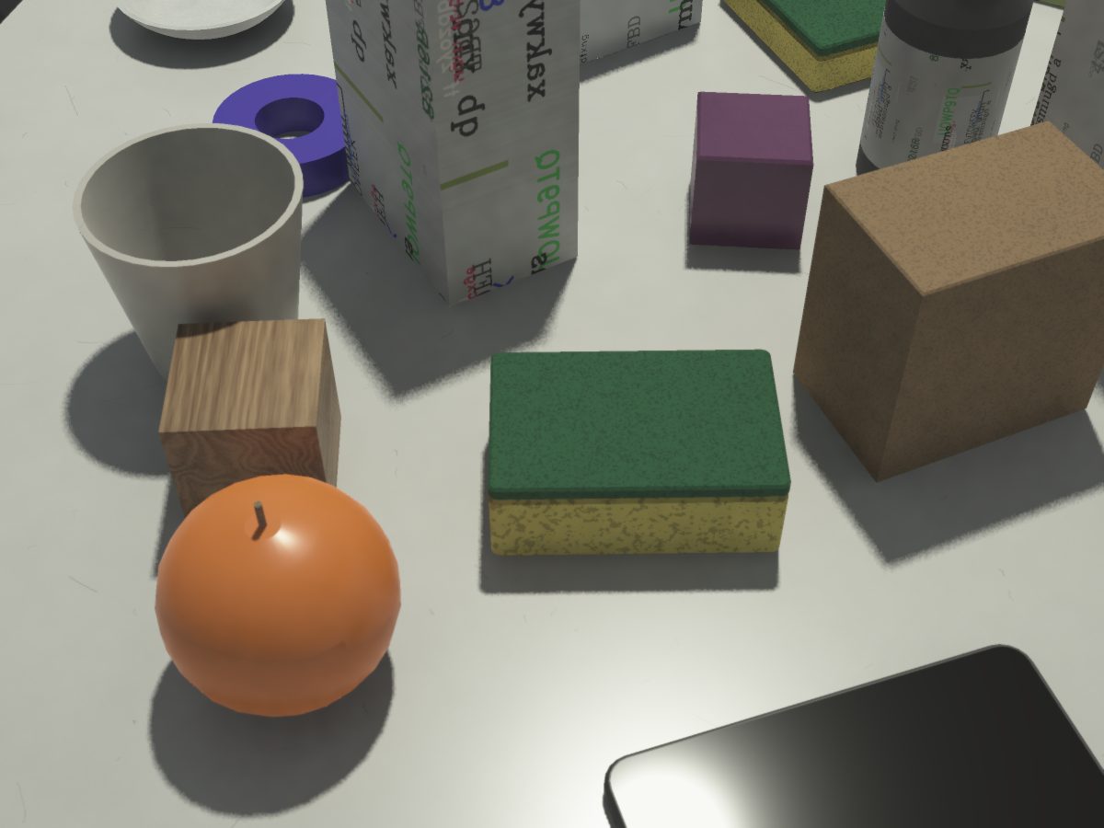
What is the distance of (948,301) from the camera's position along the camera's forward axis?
1.564 ft

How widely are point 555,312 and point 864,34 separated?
224mm

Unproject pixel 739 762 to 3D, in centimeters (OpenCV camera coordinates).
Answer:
(5.9, 10.9, 45.2)

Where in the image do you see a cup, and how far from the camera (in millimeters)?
[194, 218], 583 millimeters

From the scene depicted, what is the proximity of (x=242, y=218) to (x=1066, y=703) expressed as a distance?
14.16 inches

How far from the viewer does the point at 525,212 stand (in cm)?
59.1

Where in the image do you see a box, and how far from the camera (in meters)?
(956,298), 0.478 meters

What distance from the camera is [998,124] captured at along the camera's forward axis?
62.8 centimetres

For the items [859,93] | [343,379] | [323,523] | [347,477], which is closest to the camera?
[323,523]

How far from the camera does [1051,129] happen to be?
52.9 cm

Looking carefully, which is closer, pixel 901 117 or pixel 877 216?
pixel 877 216

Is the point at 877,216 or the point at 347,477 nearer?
the point at 877,216

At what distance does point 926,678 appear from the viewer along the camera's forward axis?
0.47 metres

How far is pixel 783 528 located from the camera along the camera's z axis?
52.5cm

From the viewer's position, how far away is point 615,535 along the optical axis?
0.51 m

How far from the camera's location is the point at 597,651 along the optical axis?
19.28 inches

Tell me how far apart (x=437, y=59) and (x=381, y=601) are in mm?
199

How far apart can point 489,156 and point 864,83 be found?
0.24 metres

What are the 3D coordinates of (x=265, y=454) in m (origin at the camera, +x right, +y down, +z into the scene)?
(-0.099, 0.014, 0.498)
